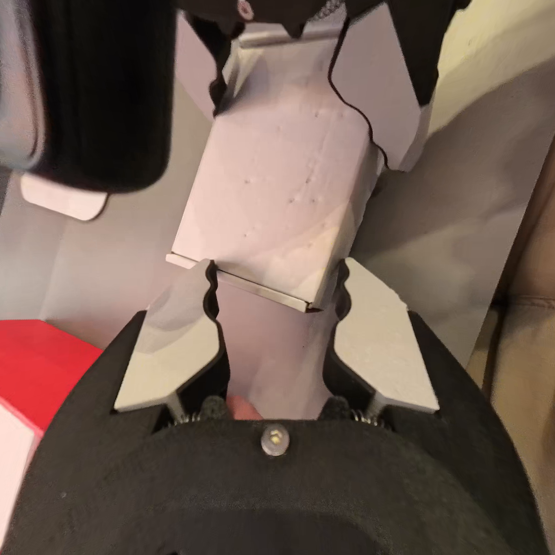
Checking: how far is pixel [328, 162] from my camera right now? Tell me briefly.
12.5 cm or so.

Give me the range from the camera to the grey table at [90, 270]. Tell me briefly.
About 27.1 cm.

What's the depth of pixel [206, 511] in this frame? Tell me briefly.
4.0 cm.

distance camera pixel [285, 1]
Tell me briefly.
I'd estimate 7.3 cm.

Does pixel [11, 206] lie farther from the camera than pixel [408, 350]? Reply YES or NO.
YES

Estimate the distance from the camera to pixel [416, 14]. Tell me briefly.
It's 6.8 cm away.

What distance separates pixel [167, 21] from the camera? Tell me briefly.
4.1 cm.

